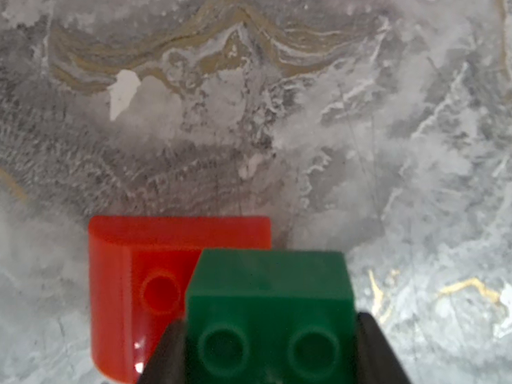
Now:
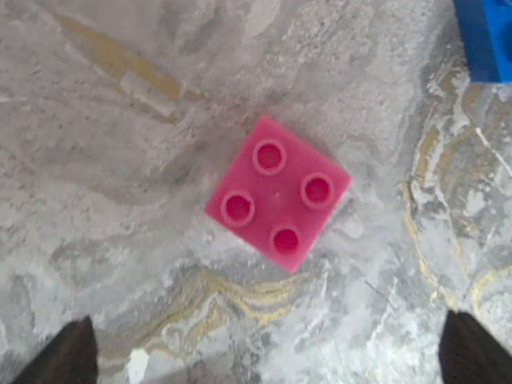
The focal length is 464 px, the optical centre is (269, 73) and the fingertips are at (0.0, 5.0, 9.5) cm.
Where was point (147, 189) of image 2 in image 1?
out of view
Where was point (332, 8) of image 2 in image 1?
out of view
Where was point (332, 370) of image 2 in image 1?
[361, 156]
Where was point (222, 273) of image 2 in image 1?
[253, 2]
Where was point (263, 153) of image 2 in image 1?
out of view
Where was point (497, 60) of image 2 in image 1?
out of view
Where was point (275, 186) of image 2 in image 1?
out of view
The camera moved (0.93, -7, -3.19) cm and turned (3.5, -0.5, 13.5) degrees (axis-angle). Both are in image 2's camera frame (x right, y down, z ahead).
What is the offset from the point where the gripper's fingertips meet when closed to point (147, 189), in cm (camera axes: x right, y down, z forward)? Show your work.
In image 1: out of view, so can't triangulate
Depth by eye ≈ 15.1 cm
Right of the camera ≈ -4.0 cm
Down from the camera ≈ 3.5 cm
Offset = (right, down, depth) - fingertips = (-4.0, 3.5, 15.1) - (0.0, 5.0, 9.5) = (-4.0, -1.5, 5.6) cm
Between the fingers? no
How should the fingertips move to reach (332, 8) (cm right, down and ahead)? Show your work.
In image 1: out of view, so can't triangulate
Depth by eye ≈ 15.0 cm
Right of the camera = (x - centre x) × depth / focal length = (332 - 269) × 15.0 / 464 = 2.0 cm
Down from the camera = (y - centre y) × depth / focal length = (8 - 73) × 15.0 / 464 = -2.1 cm
Offset = (right, down, depth) - fingertips = (2.0, -2.1, 15.0) - (0.0, 5.0, 9.5) = (2.0, -7.1, 5.5) cm
Between the fingers? no
